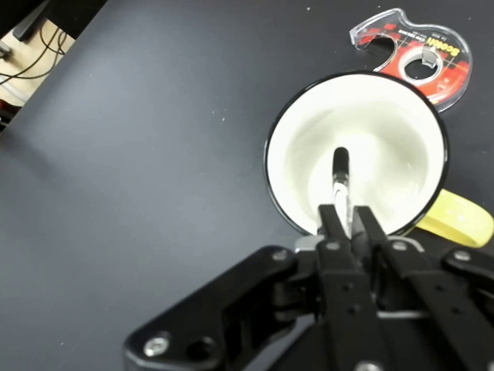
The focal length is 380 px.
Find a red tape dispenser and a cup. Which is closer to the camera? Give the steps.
Red tape dispenser: pixel (441, 67), depth ≈ 26.3 cm
Cup: pixel (302, 138), depth ≈ 21.2 cm
Compare the depths: 21.2 < 26.3
Closer: cup
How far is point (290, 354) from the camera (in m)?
0.084
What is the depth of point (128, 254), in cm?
32.7
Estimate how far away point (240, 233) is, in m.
0.300
